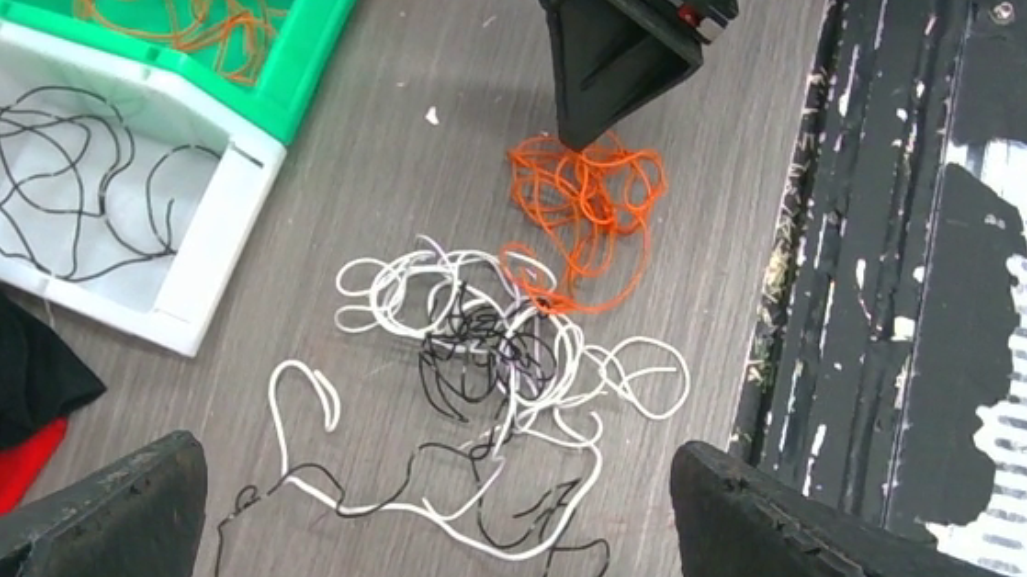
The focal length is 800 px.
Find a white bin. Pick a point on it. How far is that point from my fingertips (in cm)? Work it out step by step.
Where the fingertips would meet: pixel (434, 451), depth ≈ 14.9 cm
White bin: pixel (203, 280), depth ≈ 39.8 cm
Forward = object depth - fingertip depth = 39.8 - 14.9 = 24.9 cm
Right of the fingertips ≈ -12.0 cm
Down from the fingertips ≈ -5.6 cm
Distance = sqrt(forward^2 + right^2 + down^2) = sqrt(24.9^2 + (-12.0)^2 + (-5.6)^2) = 28.2 cm
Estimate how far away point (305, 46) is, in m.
0.42
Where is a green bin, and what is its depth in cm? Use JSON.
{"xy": [311, 57], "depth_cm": 41.8}
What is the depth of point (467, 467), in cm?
39.8
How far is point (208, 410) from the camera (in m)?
0.42
